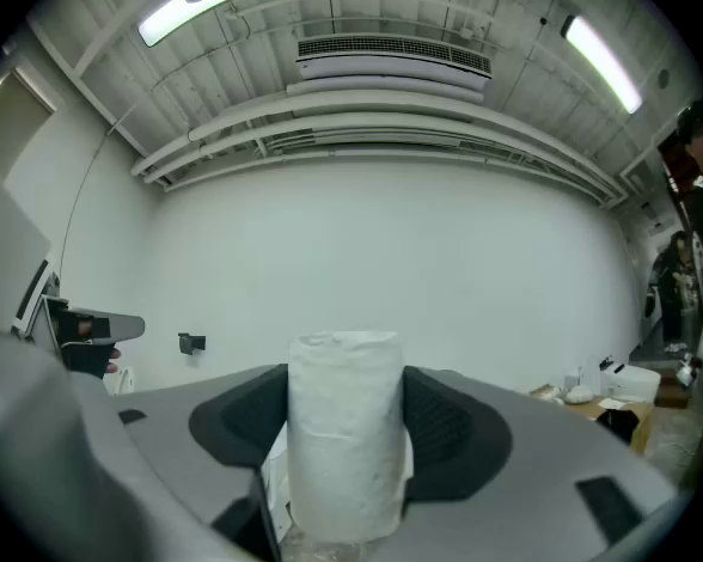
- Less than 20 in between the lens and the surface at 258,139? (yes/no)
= No.
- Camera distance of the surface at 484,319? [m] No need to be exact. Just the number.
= 1.02
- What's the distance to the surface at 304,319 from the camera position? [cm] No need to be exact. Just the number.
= 104
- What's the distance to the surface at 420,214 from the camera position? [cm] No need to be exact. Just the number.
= 120
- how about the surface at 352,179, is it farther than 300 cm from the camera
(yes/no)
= No.
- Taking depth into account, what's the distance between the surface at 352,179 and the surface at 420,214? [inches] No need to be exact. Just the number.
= 23
